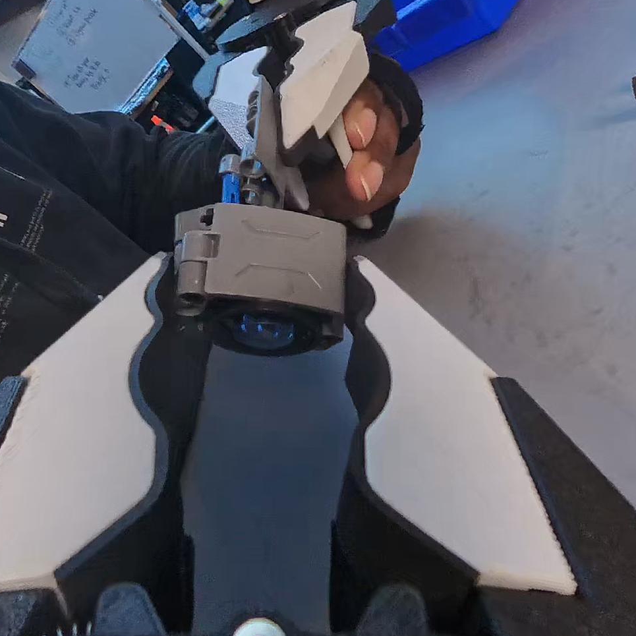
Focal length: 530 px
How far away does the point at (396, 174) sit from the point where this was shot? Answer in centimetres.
27.0 centimetres
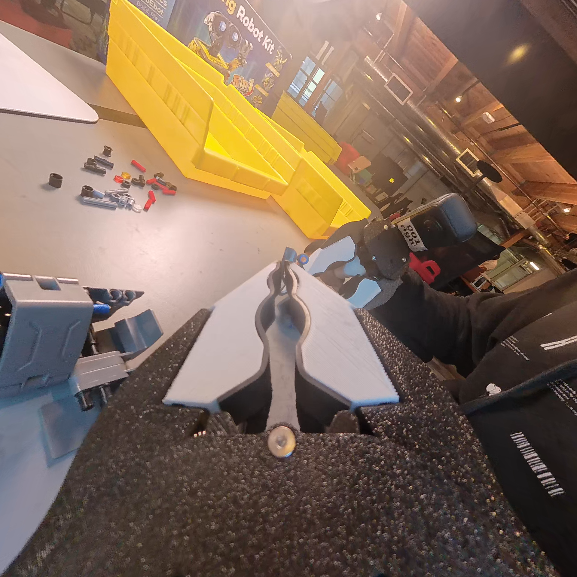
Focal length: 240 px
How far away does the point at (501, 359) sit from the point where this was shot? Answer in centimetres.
28.9 centimetres
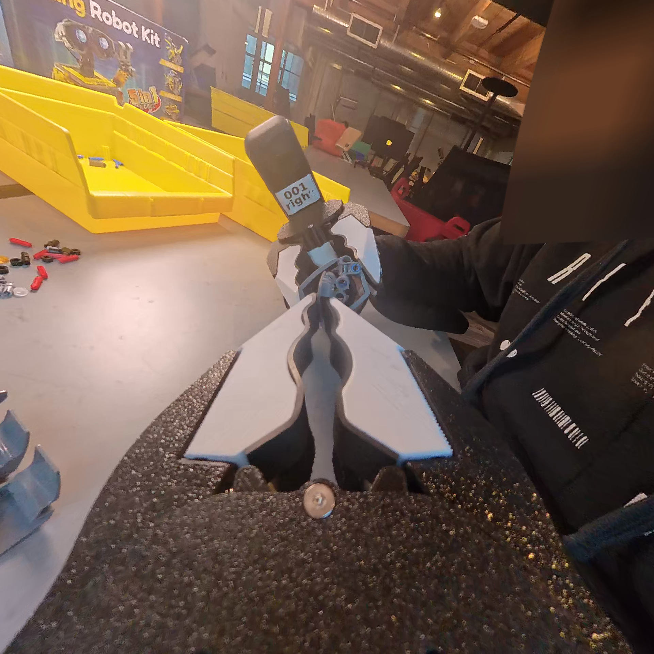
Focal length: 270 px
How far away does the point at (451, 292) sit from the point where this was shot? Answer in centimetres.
41.1 centimetres
